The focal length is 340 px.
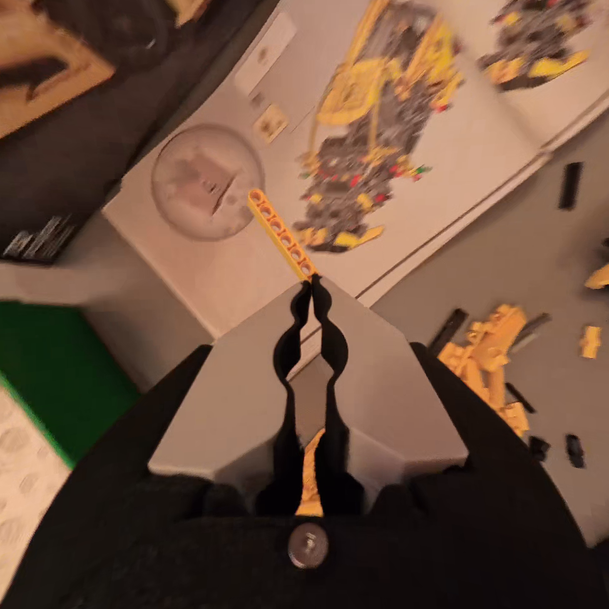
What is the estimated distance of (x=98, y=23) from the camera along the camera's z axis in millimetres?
177

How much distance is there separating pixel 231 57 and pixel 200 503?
294mm

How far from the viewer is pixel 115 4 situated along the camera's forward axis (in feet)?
0.579

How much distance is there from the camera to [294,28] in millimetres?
227

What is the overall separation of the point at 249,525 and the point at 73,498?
0.109 ft

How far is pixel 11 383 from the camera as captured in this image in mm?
176

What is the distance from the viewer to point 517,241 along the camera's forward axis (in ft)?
0.826

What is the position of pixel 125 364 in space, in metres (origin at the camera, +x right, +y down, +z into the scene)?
(-0.144, 0.050, 0.277)

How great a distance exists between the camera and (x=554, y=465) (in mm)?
260

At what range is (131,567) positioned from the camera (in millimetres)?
47

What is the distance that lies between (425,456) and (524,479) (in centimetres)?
1.8

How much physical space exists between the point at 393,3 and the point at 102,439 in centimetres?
27.4

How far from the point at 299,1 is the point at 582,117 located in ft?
0.657

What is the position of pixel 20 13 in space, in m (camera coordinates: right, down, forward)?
(-0.121, -0.124, 0.151)

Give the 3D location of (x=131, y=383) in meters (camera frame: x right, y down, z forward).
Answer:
(-0.138, 0.064, 0.274)

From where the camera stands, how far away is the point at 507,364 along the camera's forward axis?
25.8 cm

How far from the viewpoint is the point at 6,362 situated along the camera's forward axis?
0.598 ft

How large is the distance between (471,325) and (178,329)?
9.12 inches
